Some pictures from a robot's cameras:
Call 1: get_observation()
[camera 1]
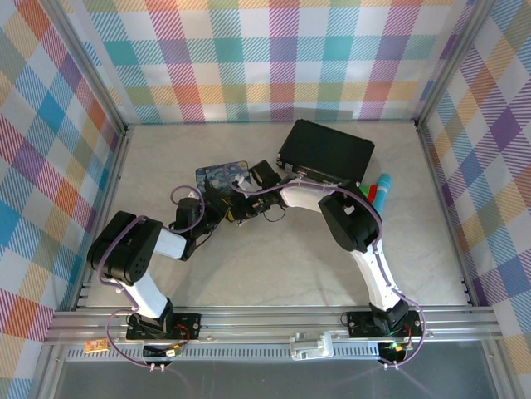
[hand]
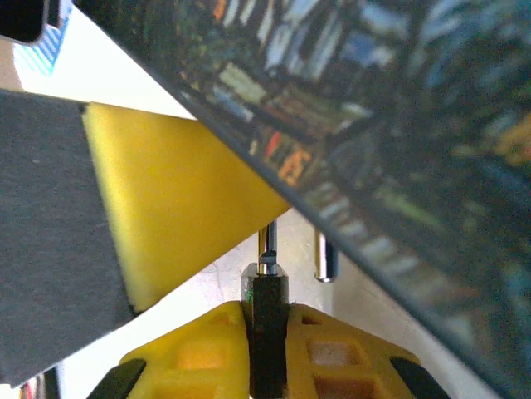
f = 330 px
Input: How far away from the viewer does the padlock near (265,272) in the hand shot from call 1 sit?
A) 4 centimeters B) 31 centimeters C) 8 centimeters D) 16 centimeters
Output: C
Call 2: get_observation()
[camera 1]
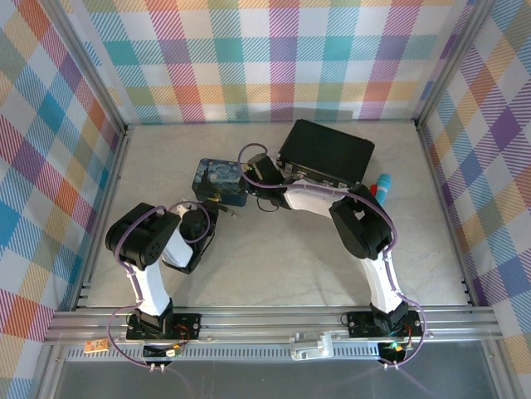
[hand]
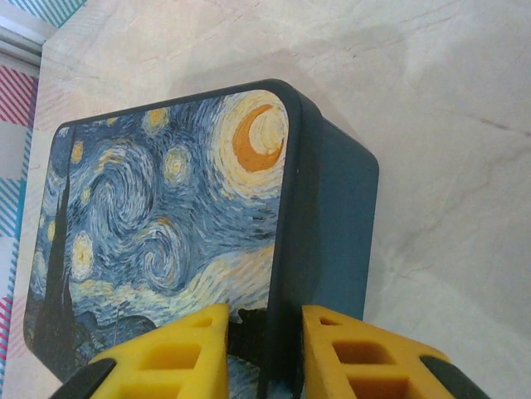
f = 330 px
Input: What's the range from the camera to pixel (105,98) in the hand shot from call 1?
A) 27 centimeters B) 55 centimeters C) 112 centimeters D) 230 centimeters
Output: A
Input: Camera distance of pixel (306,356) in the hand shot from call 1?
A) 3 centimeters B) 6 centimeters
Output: B
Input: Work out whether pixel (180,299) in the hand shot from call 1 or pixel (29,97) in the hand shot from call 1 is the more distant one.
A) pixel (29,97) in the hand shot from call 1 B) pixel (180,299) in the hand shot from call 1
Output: B
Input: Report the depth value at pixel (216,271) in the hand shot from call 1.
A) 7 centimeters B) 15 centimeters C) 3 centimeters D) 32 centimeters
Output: B
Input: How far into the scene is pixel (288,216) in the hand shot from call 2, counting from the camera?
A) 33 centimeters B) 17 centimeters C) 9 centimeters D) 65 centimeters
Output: C
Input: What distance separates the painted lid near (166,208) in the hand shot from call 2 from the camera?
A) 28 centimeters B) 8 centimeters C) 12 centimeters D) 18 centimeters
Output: C
